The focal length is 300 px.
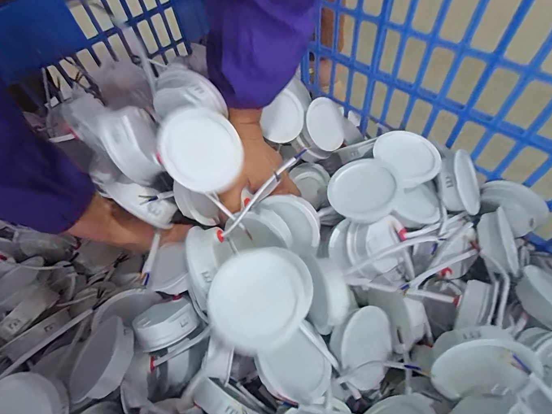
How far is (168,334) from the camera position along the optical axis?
0.29m

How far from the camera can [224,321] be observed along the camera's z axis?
21.4 cm

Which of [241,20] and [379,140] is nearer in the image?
[241,20]

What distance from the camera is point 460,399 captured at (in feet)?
0.78

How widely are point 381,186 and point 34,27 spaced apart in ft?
1.64

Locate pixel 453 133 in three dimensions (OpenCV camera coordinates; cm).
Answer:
(20.3, -8.4, 34.0)

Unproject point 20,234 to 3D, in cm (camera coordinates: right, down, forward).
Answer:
(-33.9, 3.6, 39.6)

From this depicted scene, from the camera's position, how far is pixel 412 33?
300 millimetres

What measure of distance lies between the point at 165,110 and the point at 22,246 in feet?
0.99

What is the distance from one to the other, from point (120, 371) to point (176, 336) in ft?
0.17

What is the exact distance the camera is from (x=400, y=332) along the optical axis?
26.9 centimetres

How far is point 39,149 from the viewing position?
10.63 inches

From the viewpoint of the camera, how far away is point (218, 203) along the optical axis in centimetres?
27.8

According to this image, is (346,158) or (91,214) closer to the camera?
(91,214)

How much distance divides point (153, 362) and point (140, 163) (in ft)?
0.64

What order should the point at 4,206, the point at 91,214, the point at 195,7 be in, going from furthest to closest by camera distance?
the point at 195,7 > the point at 91,214 > the point at 4,206

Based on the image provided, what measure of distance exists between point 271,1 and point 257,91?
7.2 centimetres

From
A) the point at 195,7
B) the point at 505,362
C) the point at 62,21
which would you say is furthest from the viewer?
the point at 195,7

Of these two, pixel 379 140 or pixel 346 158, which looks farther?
pixel 346 158

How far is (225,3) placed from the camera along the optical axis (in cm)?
25.4

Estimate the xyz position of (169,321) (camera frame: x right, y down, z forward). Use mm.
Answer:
(-104, 112, 292)

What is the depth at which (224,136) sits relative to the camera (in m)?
0.27

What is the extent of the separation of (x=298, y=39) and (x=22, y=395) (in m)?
0.38
